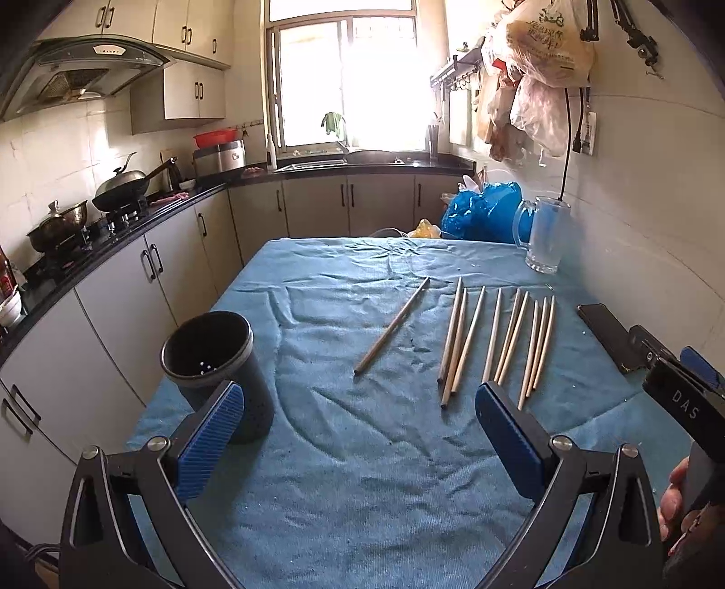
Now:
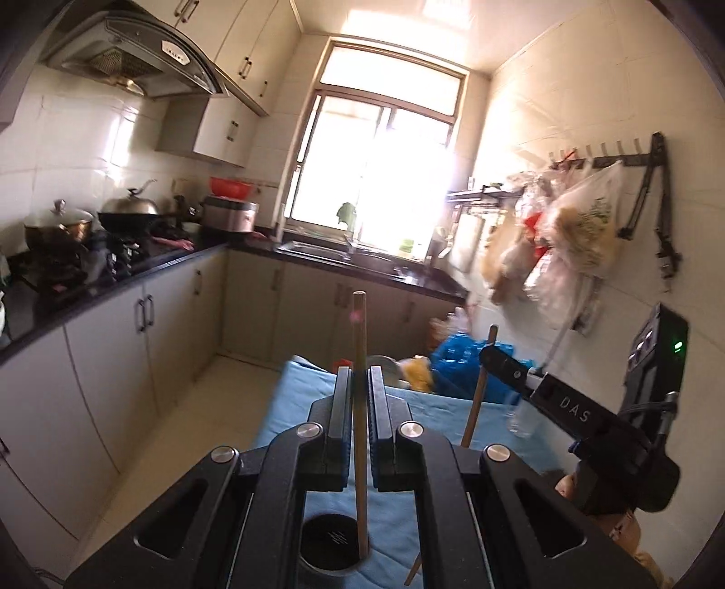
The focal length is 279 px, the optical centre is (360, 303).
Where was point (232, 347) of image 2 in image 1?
hidden
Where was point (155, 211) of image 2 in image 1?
[142, 176]
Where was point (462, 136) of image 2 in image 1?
[428, 24]
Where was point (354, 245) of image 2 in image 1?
[350, 151]
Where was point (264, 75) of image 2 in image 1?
[210, 34]
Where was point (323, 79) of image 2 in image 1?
[271, 18]
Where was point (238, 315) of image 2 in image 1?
[254, 246]
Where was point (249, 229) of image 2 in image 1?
[241, 164]
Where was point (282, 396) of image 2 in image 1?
[253, 264]
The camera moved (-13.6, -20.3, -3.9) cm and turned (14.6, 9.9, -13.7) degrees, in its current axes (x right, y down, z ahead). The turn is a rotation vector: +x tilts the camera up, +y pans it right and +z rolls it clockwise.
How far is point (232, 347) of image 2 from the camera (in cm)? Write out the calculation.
In image 1: hidden, so can't triangulate
Depth ≈ 170.5 cm
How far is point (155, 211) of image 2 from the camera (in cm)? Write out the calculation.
In image 1: (142, 176)
Lens distortion: too large to triangulate
Depth ≈ 87.9 cm
